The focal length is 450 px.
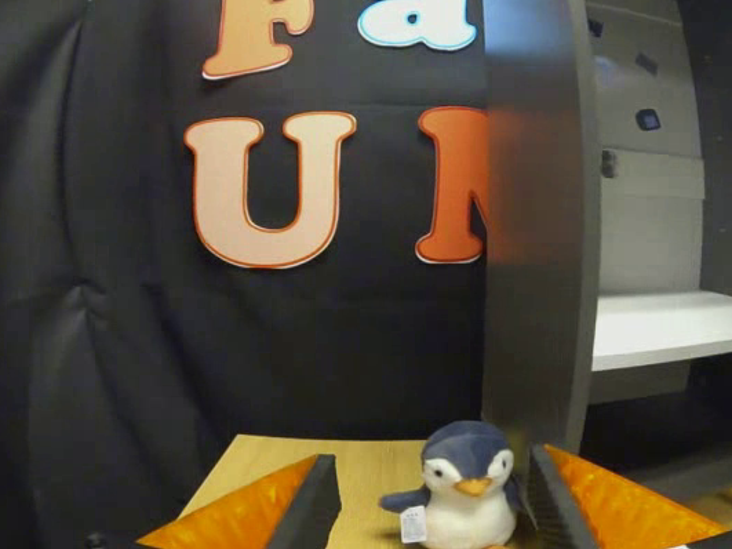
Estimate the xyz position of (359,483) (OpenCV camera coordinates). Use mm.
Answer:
(-23, 378, 640)

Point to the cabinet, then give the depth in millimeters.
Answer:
[714,213], 520 millimeters

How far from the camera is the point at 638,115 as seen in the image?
0.541 meters

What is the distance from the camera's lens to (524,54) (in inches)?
16.14

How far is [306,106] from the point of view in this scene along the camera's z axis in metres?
0.719

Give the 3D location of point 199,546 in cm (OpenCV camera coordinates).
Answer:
(-4.6, 7.7, 8.6)

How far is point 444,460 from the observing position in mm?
401

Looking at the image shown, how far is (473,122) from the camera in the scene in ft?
2.267

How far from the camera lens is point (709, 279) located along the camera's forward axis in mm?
539

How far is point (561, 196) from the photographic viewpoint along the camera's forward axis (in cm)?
34.5

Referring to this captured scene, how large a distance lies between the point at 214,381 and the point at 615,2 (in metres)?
1.079

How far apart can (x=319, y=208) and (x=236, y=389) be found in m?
0.418

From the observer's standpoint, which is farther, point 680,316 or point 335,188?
point 335,188

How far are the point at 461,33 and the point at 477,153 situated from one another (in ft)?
0.976

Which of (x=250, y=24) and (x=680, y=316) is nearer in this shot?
(x=680, y=316)

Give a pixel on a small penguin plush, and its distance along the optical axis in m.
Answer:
(466,495), 0.403 m

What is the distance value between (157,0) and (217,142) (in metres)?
0.444

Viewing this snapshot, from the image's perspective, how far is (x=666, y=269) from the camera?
0.556m
